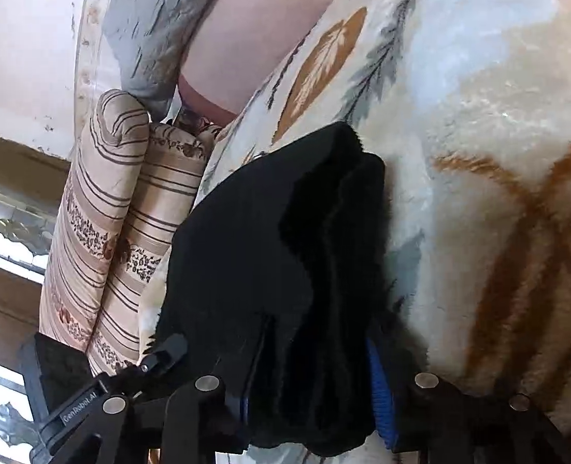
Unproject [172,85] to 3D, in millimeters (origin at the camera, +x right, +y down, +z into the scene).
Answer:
(-275, -347, 670)

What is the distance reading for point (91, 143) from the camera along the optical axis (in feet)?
1.768

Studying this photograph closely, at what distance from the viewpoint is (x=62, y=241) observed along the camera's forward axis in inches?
24.56

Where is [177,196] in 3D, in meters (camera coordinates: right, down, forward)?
(-0.212, -0.069, 0.600)

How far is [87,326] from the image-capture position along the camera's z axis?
2.072 feet

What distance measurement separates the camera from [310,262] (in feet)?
0.366

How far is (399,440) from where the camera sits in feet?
0.190

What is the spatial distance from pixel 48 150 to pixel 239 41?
1368mm

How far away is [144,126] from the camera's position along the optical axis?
533mm

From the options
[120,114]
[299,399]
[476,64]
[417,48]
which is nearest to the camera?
[476,64]

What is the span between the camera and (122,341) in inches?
25.00

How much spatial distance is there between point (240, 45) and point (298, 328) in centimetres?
56.5

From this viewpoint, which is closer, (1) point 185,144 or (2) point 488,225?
(2) point 488,225

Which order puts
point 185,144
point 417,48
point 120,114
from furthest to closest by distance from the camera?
1. point 185,144
2. point 120,114
3. point 417,48

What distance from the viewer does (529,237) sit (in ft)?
0.198

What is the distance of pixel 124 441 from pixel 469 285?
0.319ft

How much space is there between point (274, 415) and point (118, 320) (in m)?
0.660

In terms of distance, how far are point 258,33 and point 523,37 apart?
0.517 meters

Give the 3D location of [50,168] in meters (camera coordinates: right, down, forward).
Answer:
(-1.165, -0.314, 1.229)

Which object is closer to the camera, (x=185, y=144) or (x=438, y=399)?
(x=438, y=399)

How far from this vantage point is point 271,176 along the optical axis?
131 mm

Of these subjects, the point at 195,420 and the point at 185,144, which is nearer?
the point at 195,420
